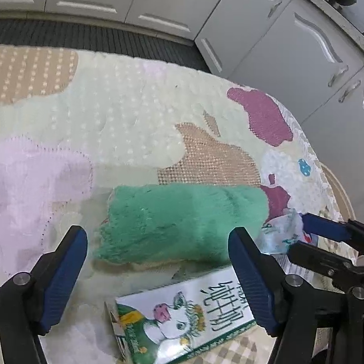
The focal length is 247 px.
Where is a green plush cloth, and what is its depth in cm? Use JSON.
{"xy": [185, 222], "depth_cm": 15.4}
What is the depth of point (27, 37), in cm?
93.2
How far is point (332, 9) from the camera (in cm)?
56.2
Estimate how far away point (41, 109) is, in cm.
19.7
